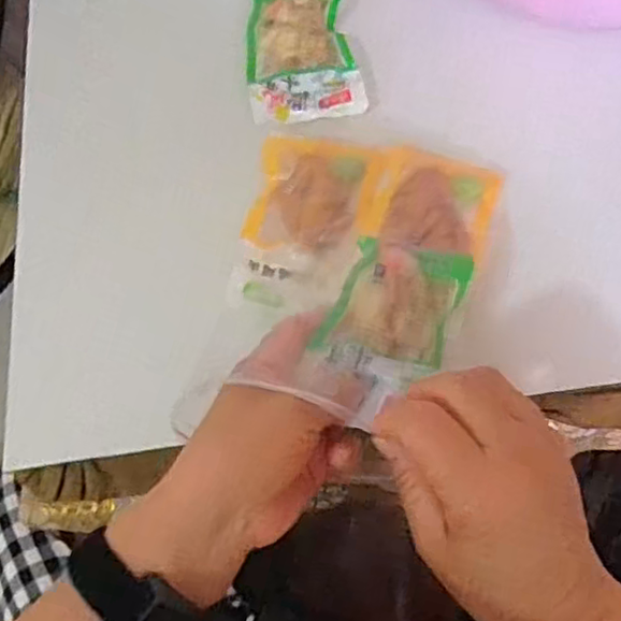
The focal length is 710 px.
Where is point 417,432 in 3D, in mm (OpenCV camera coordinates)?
(44, 50, 286)

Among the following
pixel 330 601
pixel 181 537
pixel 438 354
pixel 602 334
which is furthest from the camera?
pixel 330 601

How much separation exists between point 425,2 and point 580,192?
7.91 inches

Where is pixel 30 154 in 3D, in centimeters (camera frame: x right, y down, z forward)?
(-19.6, -11.0, 50.2)

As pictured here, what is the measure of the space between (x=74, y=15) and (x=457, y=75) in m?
0.300

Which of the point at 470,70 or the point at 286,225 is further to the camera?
the point at 470,70

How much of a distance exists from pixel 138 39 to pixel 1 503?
0.351 metres

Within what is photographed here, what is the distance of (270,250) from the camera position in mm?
450

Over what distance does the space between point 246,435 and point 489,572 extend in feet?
0.383

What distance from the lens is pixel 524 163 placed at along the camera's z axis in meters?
0.485

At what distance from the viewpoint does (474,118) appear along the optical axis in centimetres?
50.7

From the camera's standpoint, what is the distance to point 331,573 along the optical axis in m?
0.578

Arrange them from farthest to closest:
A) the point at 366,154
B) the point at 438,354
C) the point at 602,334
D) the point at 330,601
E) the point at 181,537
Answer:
the point at 330,601
the point at 366,154
the point at 602,334
the point at 438,354
the point at 181,537

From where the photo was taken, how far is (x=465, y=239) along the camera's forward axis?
0.442 meters

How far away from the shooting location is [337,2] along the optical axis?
530mm

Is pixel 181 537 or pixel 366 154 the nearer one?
pixel 181 537

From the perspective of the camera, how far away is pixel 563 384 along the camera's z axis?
16.18 inches

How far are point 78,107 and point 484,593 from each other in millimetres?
420

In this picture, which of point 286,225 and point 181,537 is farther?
point 286,225

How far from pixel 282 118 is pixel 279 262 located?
113 millimetres

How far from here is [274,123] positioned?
0.495 m

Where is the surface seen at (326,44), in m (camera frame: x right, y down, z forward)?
(0.012, -0.194, 0.511)

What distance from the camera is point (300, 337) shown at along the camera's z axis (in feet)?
1.199
